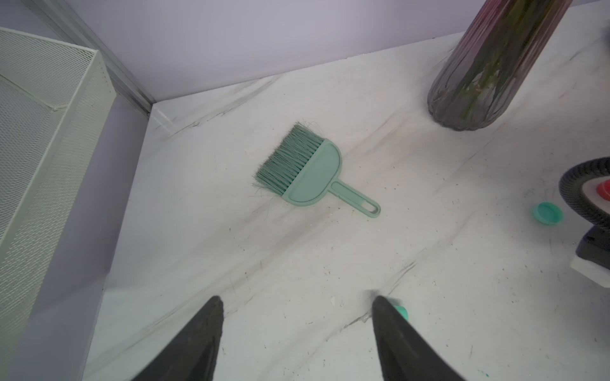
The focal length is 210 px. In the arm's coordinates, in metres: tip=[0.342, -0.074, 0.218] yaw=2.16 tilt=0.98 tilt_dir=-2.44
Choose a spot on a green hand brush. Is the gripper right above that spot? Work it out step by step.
Green hand brush: at (316, 174)
Going straight down, the gripper lands at: (328, 311)
Error right in the image: about -0.006 m
Error up in the image: about 0.178 m
Image right, in the arm's axes = (cos(yaw), sin(yaw)) = (cos(2.16), sin(2.16)) = (-0.556, 0.831)
Image up, in the arm's axes = (-sin(yaw), cos(yaw)) = (-0.831, -0.556)
Move = error right * image right + error up * image up = -0.006 * (-0.556, 0.831) + 0.178 * (-0.831, -0.556) = (-0.145, -0.104) m
Target = tip + move = (0.342, -0.074) + (-0.145, -0.104) = (0.197, -0.178) m
Distance to move = sqrt((-0.145)^2 + (-0.104)^2) = 0.178 m
Lined up (within 0.02 m)? 0.178 >= 0.02, so no
